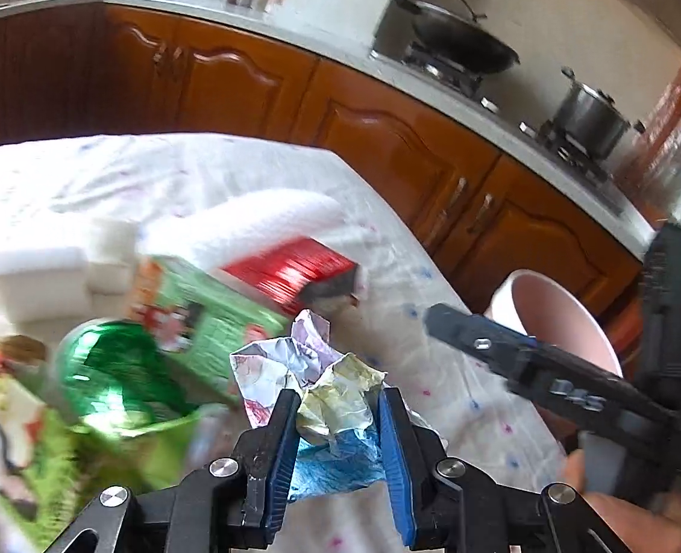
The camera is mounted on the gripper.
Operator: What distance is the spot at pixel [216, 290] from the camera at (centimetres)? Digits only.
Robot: 18.8
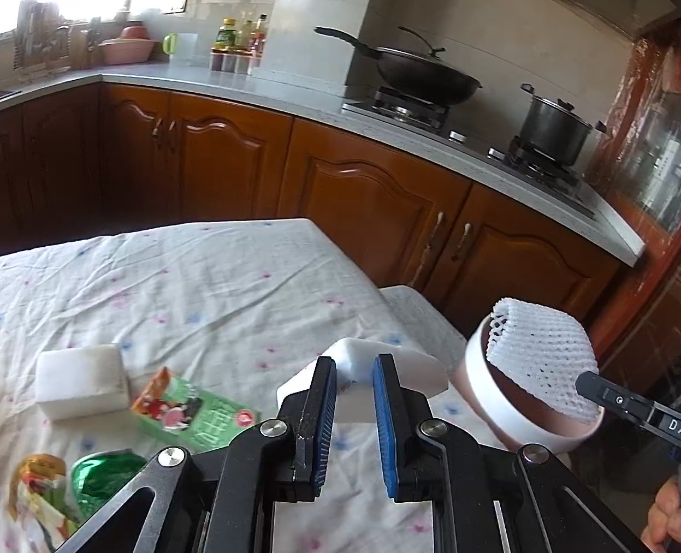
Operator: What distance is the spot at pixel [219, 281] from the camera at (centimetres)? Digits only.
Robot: 35.1
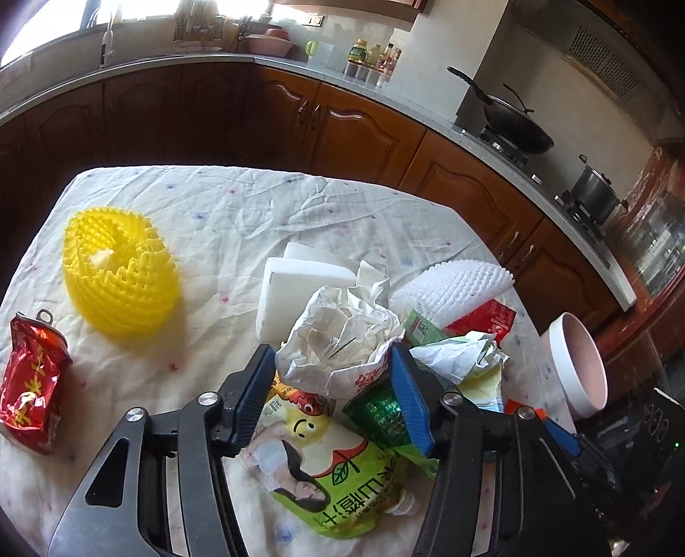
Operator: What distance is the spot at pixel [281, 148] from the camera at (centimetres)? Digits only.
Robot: 107.5
